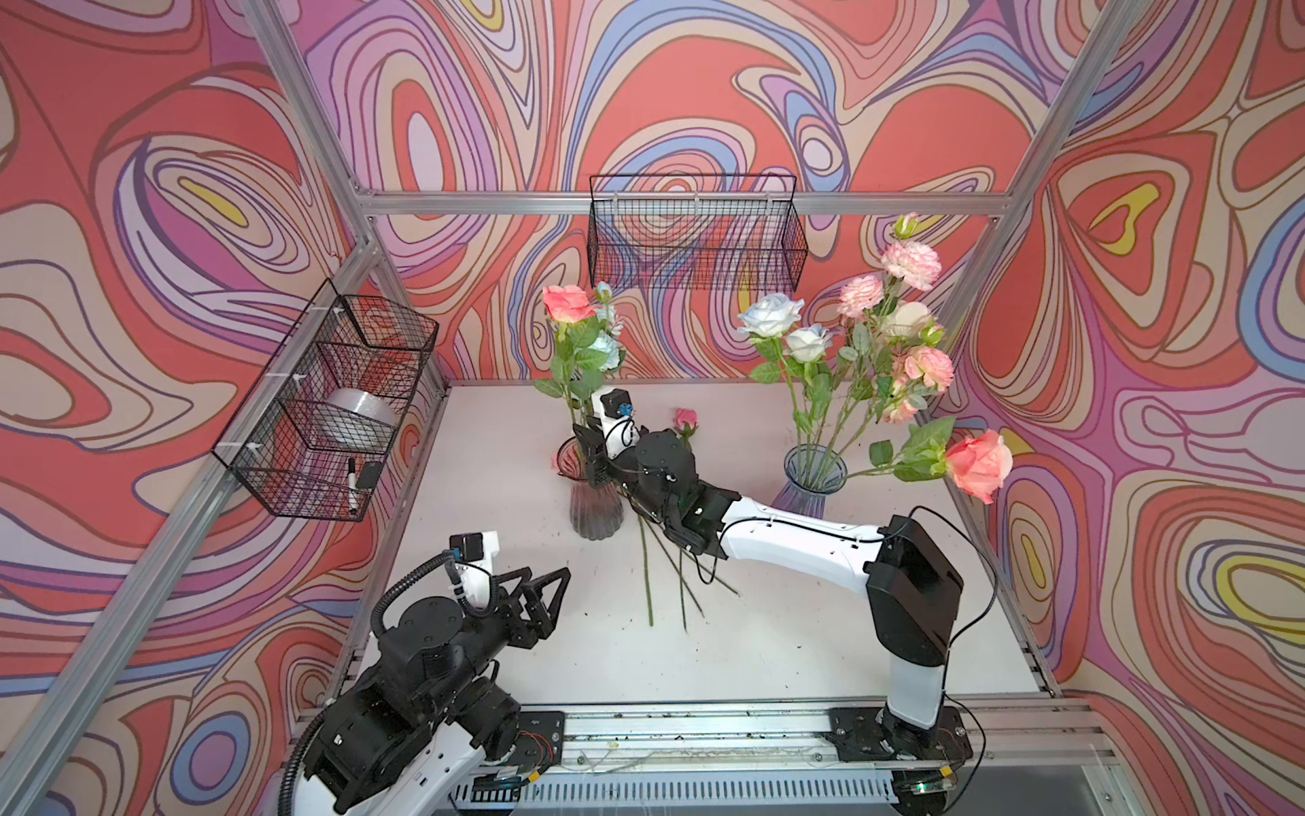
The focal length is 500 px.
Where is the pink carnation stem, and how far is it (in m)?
(871, 298), 0.699 m
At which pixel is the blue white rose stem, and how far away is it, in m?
(805, 347), 0.744 m
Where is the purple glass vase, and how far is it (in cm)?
(813, 472), 84.6 cm
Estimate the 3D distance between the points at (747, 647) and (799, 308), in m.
0.560
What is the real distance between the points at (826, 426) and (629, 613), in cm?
46.5
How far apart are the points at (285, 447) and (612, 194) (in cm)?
67.0
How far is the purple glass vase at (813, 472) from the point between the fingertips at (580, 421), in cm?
40.0
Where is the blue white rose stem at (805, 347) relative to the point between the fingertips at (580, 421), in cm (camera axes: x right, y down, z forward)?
33.7, -11.0, -1.4
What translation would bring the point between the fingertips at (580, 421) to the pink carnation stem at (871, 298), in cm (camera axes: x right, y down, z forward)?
41.7, -17.2, -6.0
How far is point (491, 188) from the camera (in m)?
0.921
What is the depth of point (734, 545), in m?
0.588
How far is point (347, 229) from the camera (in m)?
0.913
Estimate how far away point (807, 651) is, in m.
0.838
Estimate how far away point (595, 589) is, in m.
0.914
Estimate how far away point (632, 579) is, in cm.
92.0
